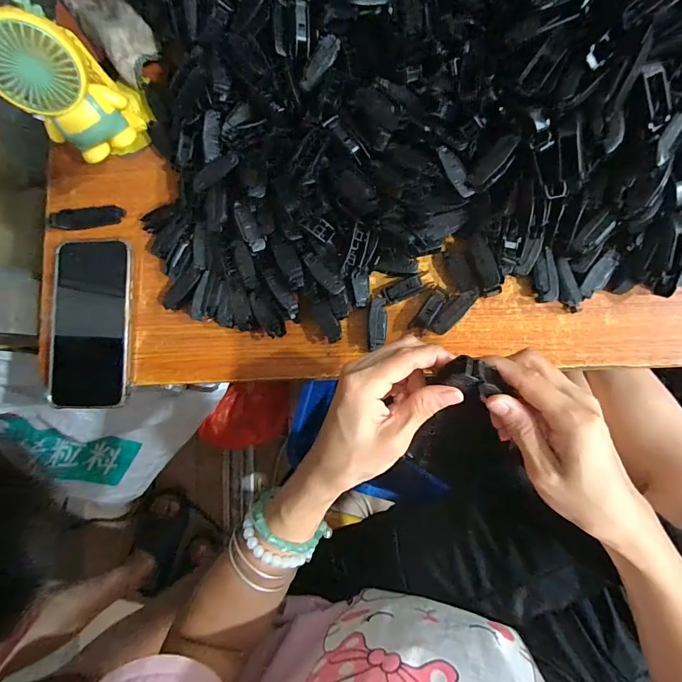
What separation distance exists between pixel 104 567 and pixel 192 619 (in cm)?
82.8

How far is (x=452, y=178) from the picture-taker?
30.9cm

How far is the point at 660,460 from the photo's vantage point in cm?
39.7

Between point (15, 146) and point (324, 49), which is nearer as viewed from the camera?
point (324, 49)

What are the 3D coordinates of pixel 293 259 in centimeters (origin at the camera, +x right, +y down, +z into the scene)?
(-4.1, -7.3, 34.7)

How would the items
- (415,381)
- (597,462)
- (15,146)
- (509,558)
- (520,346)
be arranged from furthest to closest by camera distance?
(15,146) → (520,346) → (509,558) → (415,381) → (597,462)

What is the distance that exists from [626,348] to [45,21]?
0.528 meters

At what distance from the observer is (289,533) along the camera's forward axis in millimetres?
294

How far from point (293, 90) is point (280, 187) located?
0.086m

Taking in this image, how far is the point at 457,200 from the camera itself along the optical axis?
0.320m

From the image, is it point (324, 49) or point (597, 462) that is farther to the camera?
point (324, 49)

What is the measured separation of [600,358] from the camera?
1.104ft

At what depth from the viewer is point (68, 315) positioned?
0.410 m

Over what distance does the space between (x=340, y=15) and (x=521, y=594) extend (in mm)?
503

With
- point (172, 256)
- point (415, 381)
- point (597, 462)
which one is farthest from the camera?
point (172, 256)

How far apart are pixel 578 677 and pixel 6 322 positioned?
654mm

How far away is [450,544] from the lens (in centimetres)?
34.2

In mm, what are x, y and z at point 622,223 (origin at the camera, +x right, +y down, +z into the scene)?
(234, -98, 306)

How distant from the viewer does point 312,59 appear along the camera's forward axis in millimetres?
322

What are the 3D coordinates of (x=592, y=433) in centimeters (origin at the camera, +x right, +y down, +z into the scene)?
(14.2, 5.2, 21.5)

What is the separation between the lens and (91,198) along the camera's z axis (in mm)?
425

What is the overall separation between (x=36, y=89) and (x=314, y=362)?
0.309 m

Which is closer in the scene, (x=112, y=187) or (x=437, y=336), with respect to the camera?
(x=437, y=336)
